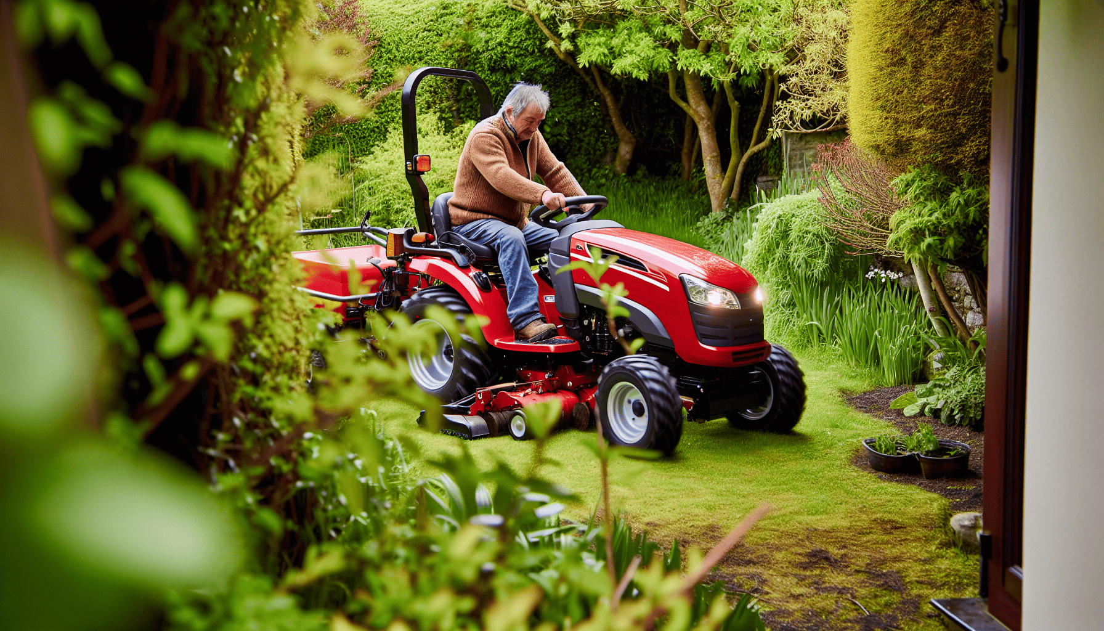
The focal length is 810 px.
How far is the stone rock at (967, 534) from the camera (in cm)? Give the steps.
Endpoints: (972, 511), (972, 551)
Physical size ≈ 13.9 cm
Size in the image = 551 − 511 = 40 px
Distance = focal length × physical size / size in the image = 810 × 13.9 / 40 = 281.5 cm
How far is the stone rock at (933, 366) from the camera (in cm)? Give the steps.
Endpoints: (933, 349), (933, 377)
Physical size ≈ 17.3 cm
Size in the image = 377 − 349 = 28 px
Distance = focal length × physical size / size in the image = 810 × 17.3 / 28 = 500.5 cm
